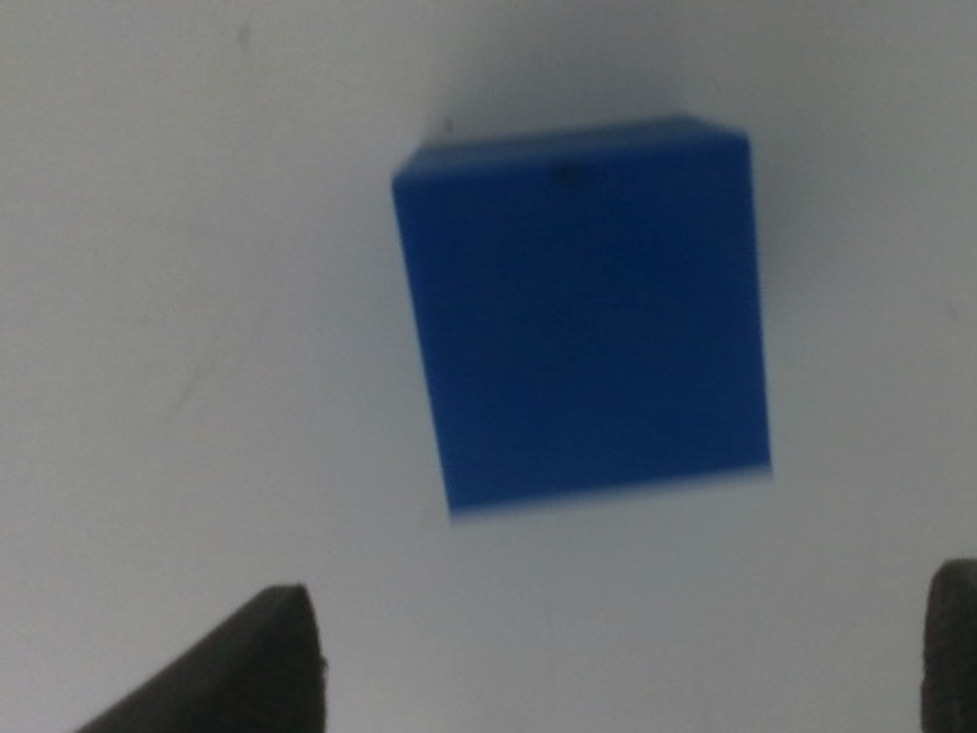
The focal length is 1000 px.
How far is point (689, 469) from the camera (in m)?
0.145
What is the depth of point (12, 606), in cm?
20.1
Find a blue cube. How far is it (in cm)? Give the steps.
Position in the image: (578, 232)
Edges: (420, 333), (756, 284)
Size in pixels = sqrt((756 - 420)**2 + (333 - 284)**2) = 340 px
True size ~ 4.6 cm
Depth = focal length * true size / size in pixels = 1000 * 4.6 / 340 = 13.5 cm
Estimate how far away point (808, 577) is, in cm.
21.4
